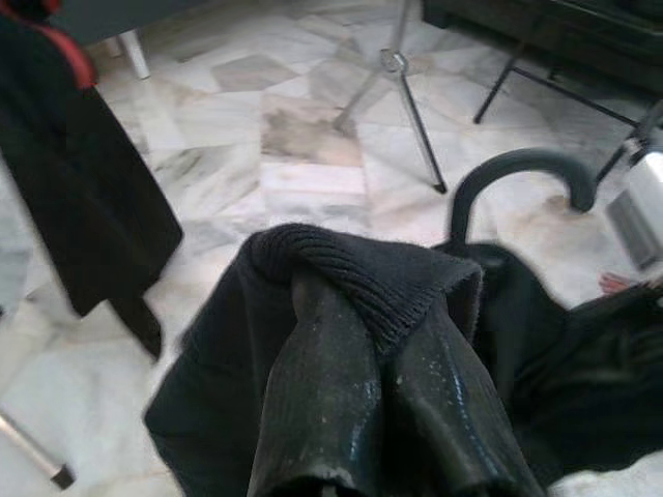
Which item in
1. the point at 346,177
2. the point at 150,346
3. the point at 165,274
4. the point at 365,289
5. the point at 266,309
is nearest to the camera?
the point at 365,289

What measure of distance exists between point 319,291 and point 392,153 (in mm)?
1230

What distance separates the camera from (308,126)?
134.5 cm

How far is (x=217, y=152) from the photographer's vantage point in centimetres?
127.9

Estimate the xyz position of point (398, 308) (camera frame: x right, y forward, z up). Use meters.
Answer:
(0.011, 0.066, -0.009)

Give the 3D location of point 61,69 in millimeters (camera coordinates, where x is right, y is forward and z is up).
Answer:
(-291, 447, 196)

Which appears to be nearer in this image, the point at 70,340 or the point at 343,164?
the point at 70,340

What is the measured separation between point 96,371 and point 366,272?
0.954 m

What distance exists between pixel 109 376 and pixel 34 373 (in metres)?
0.156

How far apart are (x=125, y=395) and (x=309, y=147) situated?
826mm

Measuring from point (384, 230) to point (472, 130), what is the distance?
0.510 metres

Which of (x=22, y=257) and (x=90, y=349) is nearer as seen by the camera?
(x=90, y=349)

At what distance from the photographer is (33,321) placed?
92.5 centimetres

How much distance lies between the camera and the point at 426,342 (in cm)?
6.3

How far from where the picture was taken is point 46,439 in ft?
2.557

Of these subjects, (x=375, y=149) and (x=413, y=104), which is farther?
(x=375, y=149)

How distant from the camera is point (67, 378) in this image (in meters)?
0.848

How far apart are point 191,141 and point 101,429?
867 mm

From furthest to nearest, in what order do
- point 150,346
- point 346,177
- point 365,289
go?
point 346,177
point 150,346
point 365,289

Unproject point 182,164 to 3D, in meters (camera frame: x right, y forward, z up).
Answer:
(-0.448, 1.254, 0.262)

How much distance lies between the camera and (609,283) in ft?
3.190

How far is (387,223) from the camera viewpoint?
1091 millimetres

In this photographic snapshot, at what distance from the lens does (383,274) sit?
0.074 meters
